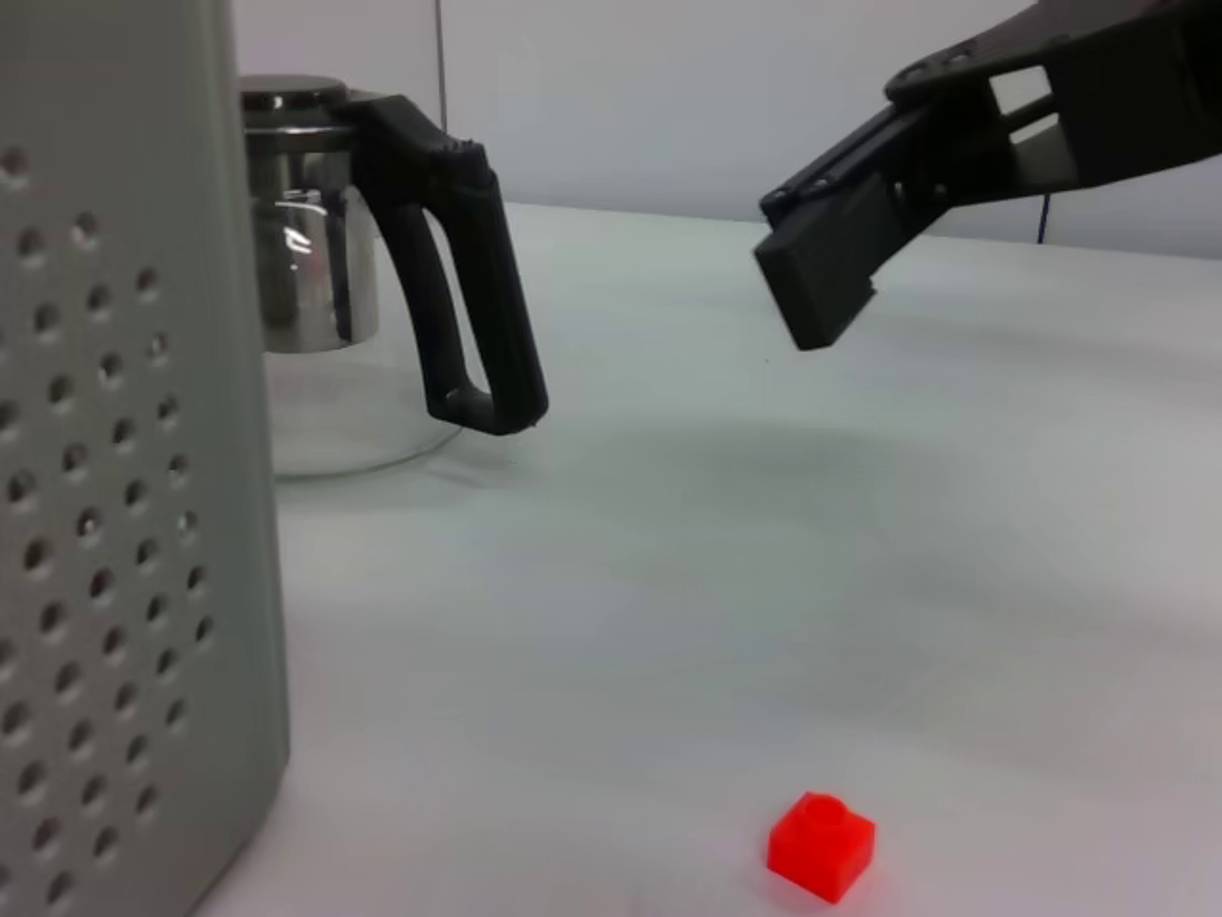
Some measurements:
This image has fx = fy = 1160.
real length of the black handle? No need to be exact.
4 in
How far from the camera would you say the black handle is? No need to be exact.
14 in
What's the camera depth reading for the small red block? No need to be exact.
9 in
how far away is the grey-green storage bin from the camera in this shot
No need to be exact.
7 in
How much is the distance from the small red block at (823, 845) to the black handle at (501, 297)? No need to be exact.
8 in
